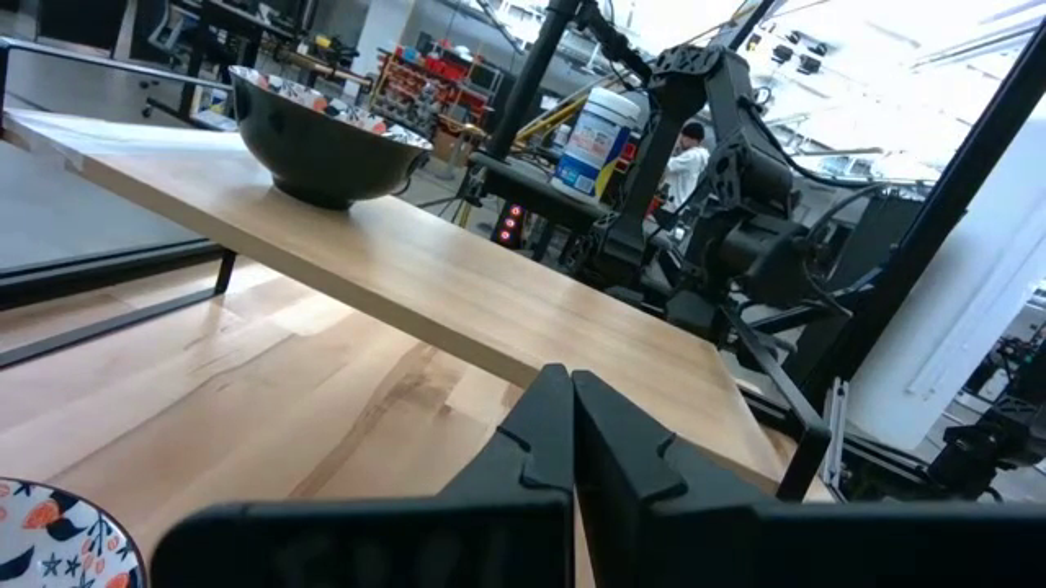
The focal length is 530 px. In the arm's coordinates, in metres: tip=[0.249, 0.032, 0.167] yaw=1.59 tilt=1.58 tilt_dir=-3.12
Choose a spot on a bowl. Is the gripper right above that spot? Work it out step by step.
Bowl: pixel (339, 155)
Going straight down, the gripper lands: below the picture
Error right in the picture ≈ -0.130 m
Error up in the picture ≈ 0.244 m
Picture right, in the arm's axes = (cos(yaw), sin(yaw)) = (cos(1.59), sin(1.59)) = (-0.019, 1.000)
Picture up, in the arm's axes = (-sin(yaw), cos(yaw)) = (-1.000, -0.019)
Move = error right × picture right + error up × picture up = -0.130 × (-0.019, 1.000) + 0.244 × (-1.000, -0.019) = (-0.242, -0.135) m
Goal = tip + move = (0.249, 0.032) + (-0.242, -0.135) = (0.007, -0.103) m
Length of the move = √((-0.242)² + (-0.135)²) = 0.277 m
Lined up (within 0.02 m)? 0.277 ≥ 0.02, so no
